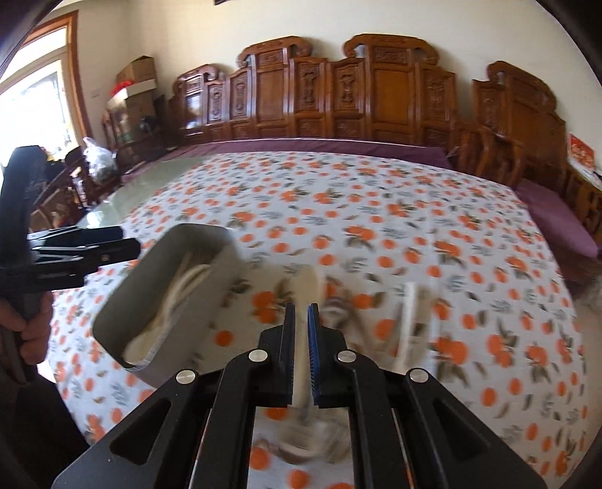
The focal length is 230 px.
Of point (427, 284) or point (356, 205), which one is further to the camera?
point (356, 205)

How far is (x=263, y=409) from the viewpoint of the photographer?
17.0 cm

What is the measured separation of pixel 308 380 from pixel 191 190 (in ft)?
1.738

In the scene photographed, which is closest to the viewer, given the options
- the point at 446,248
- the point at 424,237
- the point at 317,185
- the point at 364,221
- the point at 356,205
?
the point at 446,248

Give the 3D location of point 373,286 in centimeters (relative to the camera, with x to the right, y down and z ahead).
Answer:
(8.6, 3.8, 26.2)

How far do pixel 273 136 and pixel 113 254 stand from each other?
1.366 meters

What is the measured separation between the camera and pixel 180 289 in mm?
259

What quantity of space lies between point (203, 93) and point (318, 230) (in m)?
1.688

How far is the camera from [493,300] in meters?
0.215

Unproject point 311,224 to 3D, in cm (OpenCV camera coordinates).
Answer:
(1.8, -4.7, 36.6)

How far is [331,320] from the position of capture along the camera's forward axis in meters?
0.235

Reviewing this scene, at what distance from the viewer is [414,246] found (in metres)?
0.305

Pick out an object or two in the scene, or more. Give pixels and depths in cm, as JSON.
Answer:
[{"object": "tray", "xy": [150, 285], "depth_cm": 27.6}, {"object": "white spoon", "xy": [306, 290], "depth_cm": 26.9}]

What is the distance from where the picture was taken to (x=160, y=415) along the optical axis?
4.9cm

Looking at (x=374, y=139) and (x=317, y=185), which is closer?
(x=317, y=185)

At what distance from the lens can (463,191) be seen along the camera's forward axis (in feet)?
1.384

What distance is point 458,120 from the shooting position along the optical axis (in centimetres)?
79.4

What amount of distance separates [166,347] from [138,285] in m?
0.132
